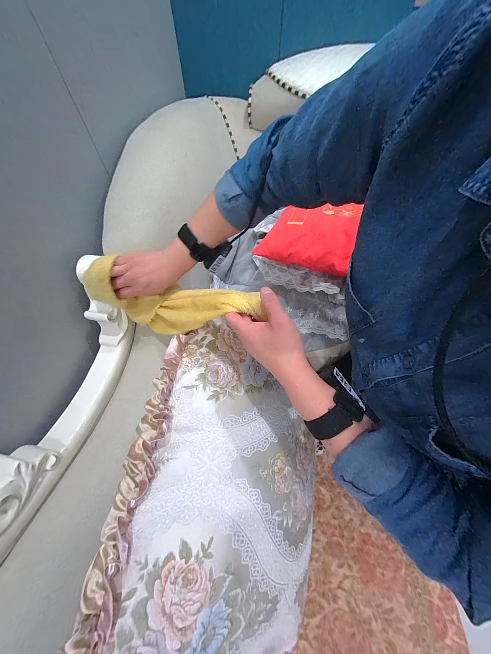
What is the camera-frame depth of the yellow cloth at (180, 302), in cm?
38.1
